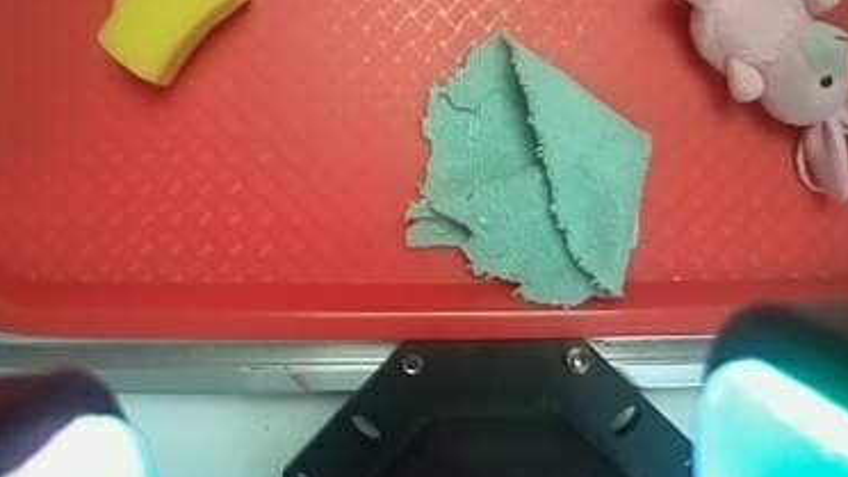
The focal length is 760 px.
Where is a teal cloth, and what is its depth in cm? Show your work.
Pixel: (527, 170)
Endpoints: (422, 122), (639, 224)
Size in the image = sqrt((639 - 422)^2 + (224 - 122)^2) = 240 px
True size ≈ 9.2 cm
Depth = focal length * true size / size in the image = 760 * 9.2 / 240 = 29.1 cm
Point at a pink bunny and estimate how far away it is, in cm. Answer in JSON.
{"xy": [778, 44], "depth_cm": 28.0}
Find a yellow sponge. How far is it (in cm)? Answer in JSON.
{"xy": [169, 1], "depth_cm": 27.0}
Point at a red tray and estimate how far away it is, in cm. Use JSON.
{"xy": [39, 254], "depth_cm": 29.7}
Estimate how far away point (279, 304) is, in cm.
28.8
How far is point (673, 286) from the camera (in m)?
0.30
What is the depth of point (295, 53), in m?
0.30
